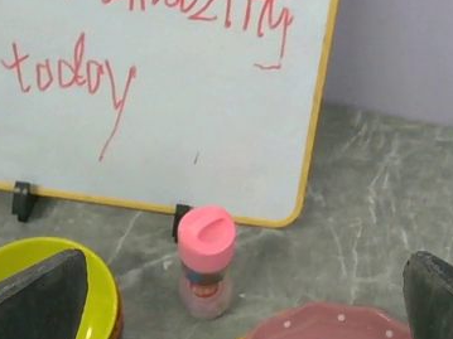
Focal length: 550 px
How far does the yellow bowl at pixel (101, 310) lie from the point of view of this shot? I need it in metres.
0.407 metres.

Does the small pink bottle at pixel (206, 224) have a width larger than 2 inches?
No.

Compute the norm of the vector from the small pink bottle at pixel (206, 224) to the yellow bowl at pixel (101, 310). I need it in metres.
0.104 metres

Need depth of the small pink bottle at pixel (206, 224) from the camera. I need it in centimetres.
39.1 centimetres, roughly.

